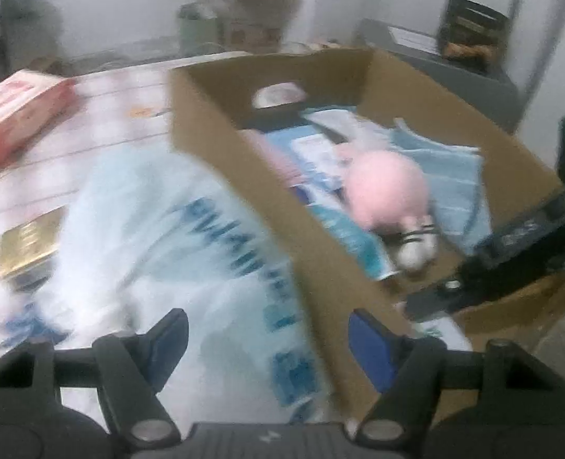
Let me know the depth of point (225, 214). I need it in millimeters. No need to be exact. Digits only.

231

Where in the image do you see a checked bedspread, and how far from the camera (in millimeters)?

(108, 120), 473 mm

From the camera's point of view, is the plush more than 730 mm away? Write 1 for yes and 0 for no.

0

Which one is farther, camera-wise: the large pale blue plastic pack at (186, 245) or point (81, 48)?

point (81, 48)

distance camera the gold box at (30, 245)
I need it in millimeters. No need to be exact. Digits only.

277

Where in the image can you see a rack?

Rack not visible

